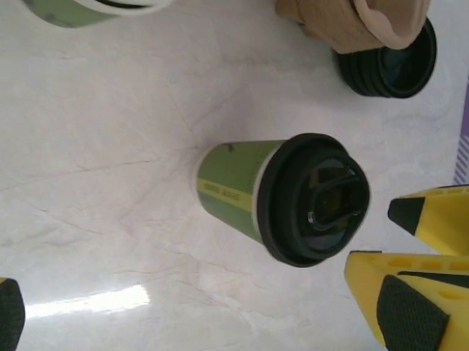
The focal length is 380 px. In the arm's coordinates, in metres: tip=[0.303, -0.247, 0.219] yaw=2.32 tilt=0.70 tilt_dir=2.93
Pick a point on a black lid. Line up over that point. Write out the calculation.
Black lid: at (315, 190)
Where the gripper would land: (32, 188)
Gap right in the image ~ 0.134 m
Gap up in the image ~ 0.003 m
Image right, in the arm's axes = (cos(yaw), sin(yaw)) = (cos(2.32), sin(2.32)) = (-0.681, 0.732)
Image up, in the arm's axes = (-sin(yaw), cos(yaw)) = (-0.732, -0.681)
Move = gap right * image right + gap up * image up = 0.134 * (-0.681, 0.732) + 0.003 * (-0.732, -0.681) = (-0.093, 0.096) m
Target = tip + move = (0.303, -0.247) + (-0.093, 0.096) = (0.210, -0.151) m
Length of the move = sqrt((-0.093)**2 + 0.096**2) = 0.134 m
Lined up before the move (within 0.02 m)? 0.134 >= 0.02, so no
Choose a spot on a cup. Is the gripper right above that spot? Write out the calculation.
Cup: at (295, 193)
Where the gripper would land: (32, 188)
Gap right in the image ~ 0.120 m
Gap up in the image ~ 0.002 m
Image right, in the arm's axes = (cos(yaw), sin(yaw)) = (cos(2.32), sin(2.32)) = (-0.681, 0.732)
Image up, in the arm's axes = (-sin(yaw), cos(yaw)) = (-0.732, -0.681)
Move = gap right * image right + gap up * image up = 0.120 * (-0.681, 0.732) + 0.002 * (-0.732, -0.681) = (-0.083, 0.086) m
Target = tip + move = (0.303, -0.247) + (-0.083, 0.086) = (0.220, -0.161) m
Length of the move = sqrt((-0.083)**2 + 0.086**2) = 0.120 m
Lined up (within 0.02 m)? 0.120 >= 0.02, so no
